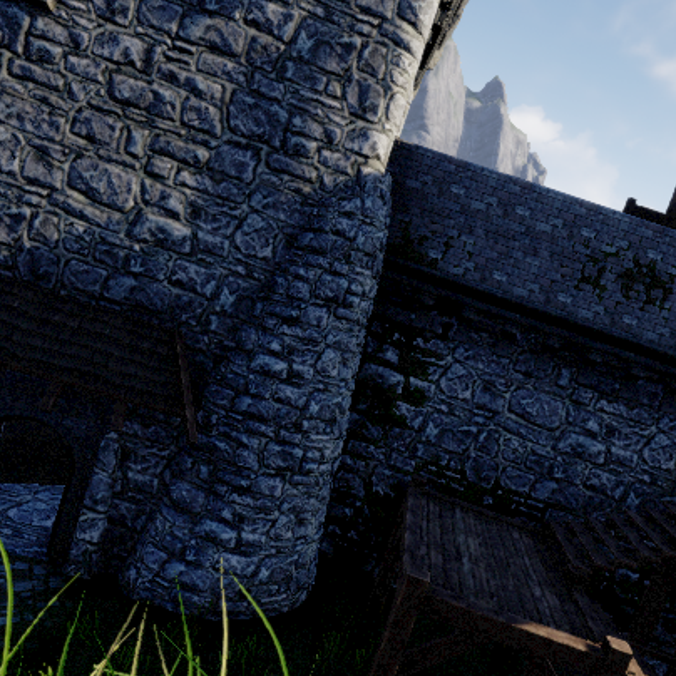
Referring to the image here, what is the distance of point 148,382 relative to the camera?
10.1m

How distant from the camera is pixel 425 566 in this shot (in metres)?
8.21

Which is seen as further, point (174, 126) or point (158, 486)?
point (158, 486)

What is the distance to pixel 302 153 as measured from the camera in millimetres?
10250

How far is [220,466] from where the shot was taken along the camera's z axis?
34.6 ft

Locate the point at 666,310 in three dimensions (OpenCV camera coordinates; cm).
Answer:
(721, -60, 1106)

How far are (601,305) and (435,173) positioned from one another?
4670 millimetres

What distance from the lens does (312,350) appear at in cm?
1028

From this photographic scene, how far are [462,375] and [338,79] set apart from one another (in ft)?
22.4

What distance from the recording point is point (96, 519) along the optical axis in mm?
11032

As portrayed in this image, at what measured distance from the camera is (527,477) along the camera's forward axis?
486 inches

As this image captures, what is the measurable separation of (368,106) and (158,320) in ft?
18.8

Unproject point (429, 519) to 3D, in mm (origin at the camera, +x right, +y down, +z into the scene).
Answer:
(1753, 3429, 9975)

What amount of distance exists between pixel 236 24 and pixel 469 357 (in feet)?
27.0

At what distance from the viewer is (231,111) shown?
10.2 metres

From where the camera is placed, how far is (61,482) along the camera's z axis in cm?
1430

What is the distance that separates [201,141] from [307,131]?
195 cm

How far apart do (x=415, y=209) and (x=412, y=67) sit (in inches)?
112

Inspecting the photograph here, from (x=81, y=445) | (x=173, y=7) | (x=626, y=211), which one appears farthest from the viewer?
(x=626, y=211)

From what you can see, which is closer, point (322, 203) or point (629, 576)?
point (322, 203)

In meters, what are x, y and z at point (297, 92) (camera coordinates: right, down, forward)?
(-0.72, -4.56, 10.10)

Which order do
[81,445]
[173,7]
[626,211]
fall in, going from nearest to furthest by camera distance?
[173,7]
[81,445]
[626,211]
